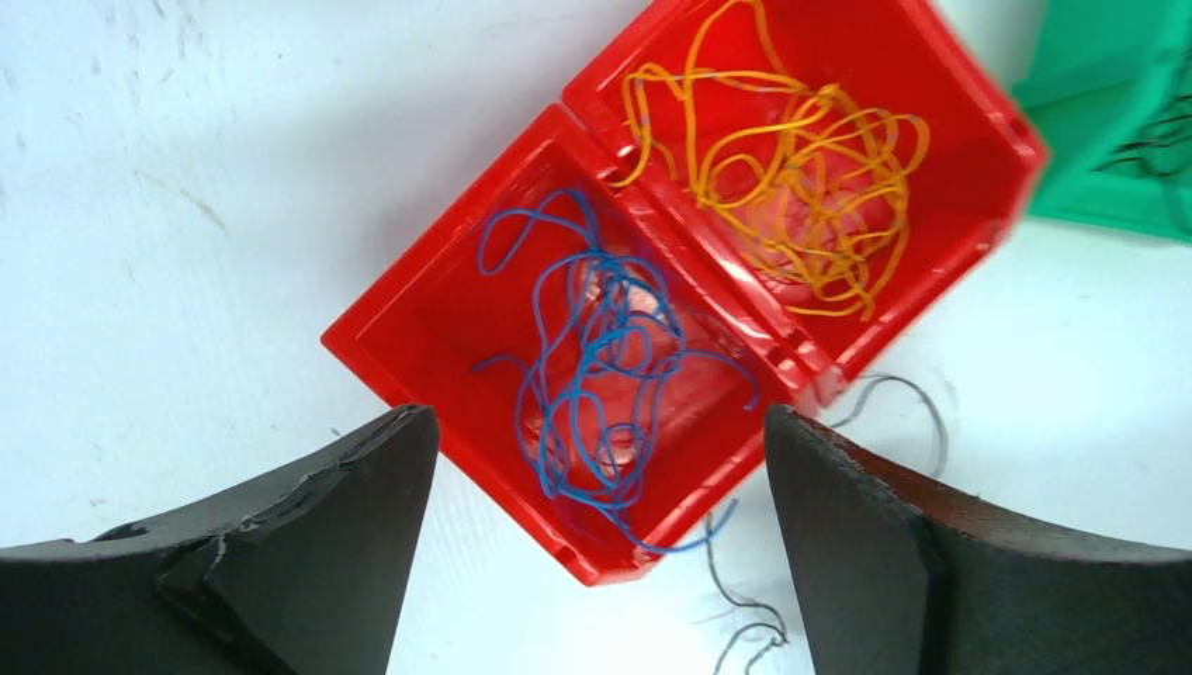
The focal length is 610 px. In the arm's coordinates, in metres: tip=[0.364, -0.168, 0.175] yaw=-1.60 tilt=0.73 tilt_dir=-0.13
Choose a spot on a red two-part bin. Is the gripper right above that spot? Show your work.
Red two-part bin: at (440, 315)
Where the gripper would land: (574, 334)
Gap right in the image ≈ -0.063 m
Gap up in the image ≈ 0.010 m
Image right, in the arm's axes = (cos(yaw), sin(yaw)) = (cos(-1.60), sin(-1.60)) = (-0.029, -1.000)
Image up, in the arm's axes = (-sin(yaw), cos(yaw)) = (1.000, -0.029)
Move = gap right × image right + gap up × image up = -0.063 × (-0.029, -1.000) + 0.010 × (1.000, -0.029) = (0.012, 0.063) m
Goal = tip + move = (0.364, -0.168) + (0.012, 0.063) = (0.376, -0.105) m
Distance to move = √(0.012² + 0.063²) = 0.064 m
Lined up (within 0.02 m)? 0.064 ≥ 0.02, so no
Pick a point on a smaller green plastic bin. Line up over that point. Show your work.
Smaller green plastic bin: at (1098, 94)
Where the gripper would land: (574, 334)
Gap right in the image ≈ 0.216 m
Gap up in the image ≈ 0.106 m
Image right, in the arm's axes = (cos(yaw), sin(yaw)) = (cos(-1.60), sin(-1.60)) = (-0.029, -1.000)
Image up, in the arm's axes = (-sin(yaw), cos(yaw)) = (1.000, -0.029)
Move = gap right × image right + gap up × image up = 0.216 × (-0.029, -1.000) + 0.106 × (1.000, -0.029) = (0.100, -0.219) m
Goal = tip + move = (0.364, -0.168) + (0.100, -0.219) = (0.464, -0.387) m
Distance to move = √(0.100² + (-0.219)²) = 0.241 m
Lined up to begin with (within 0.02 m)? 0.241 ≥ 0.02, so no
